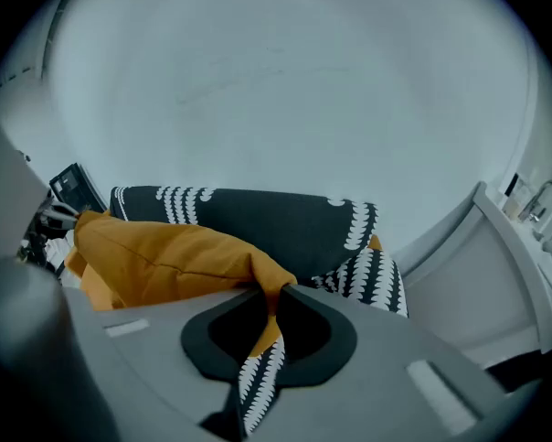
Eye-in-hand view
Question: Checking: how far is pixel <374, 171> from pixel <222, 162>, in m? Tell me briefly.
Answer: Around 0.379 metres, point to point.

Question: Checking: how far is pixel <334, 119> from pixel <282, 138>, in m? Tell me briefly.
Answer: Around 0.114 metres, point to point.

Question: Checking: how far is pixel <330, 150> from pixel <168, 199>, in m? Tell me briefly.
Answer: Around 0.558 metres, point to point.

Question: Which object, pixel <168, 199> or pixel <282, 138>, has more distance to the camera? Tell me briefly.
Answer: Farther: pixel <168, 199>

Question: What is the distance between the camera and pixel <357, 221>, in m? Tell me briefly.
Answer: 0.330 metres from the camera.

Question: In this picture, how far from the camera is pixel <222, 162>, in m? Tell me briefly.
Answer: The camera is 0.348 metres from pixel <222, 162>.

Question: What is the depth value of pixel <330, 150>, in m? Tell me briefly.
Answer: Roughly 0.266 metres.

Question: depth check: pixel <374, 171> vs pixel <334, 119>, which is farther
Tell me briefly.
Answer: That's pixel <374, 171>.

